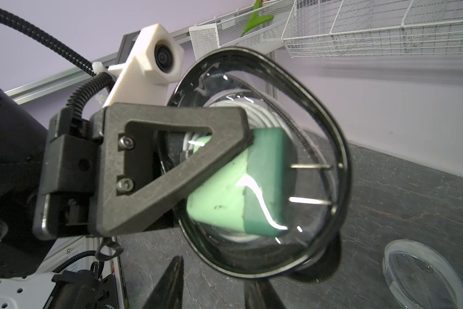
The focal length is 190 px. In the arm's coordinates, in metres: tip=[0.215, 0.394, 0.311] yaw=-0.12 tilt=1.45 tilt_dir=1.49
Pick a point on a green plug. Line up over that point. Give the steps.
Green plug: pixel (241, 187)
Going straight down, the gripper lands at: (213, 268)
Offset right in the image ≈ 0.023 m
Offset up in the image ≈ 0.008 m
Image right, in the arm's axes = (cos(yaw), sin(yaw)) = (cos(-0.12), sin(-0.12)) = (0.993, -0.120)
Image up, in the arm's axes = (-sin(yaw), cos(yaw)) = (0.120, 0.993)
Move = offset right × image right + offset up × image up = 0.023 × (0.993, -0.120) + 0.008 × (0.120, 0.993) = (0.024, 0.005) m
New position = tip + move = (0.215, 0.394) + (0.024, 0.005) = (0.239, 0.399) m
Distance to move = √(0.024² + 0.005²) = 0.025 m
Lined up before the move (within 0.02 m)? 0.025 ≥ 0.02, so no
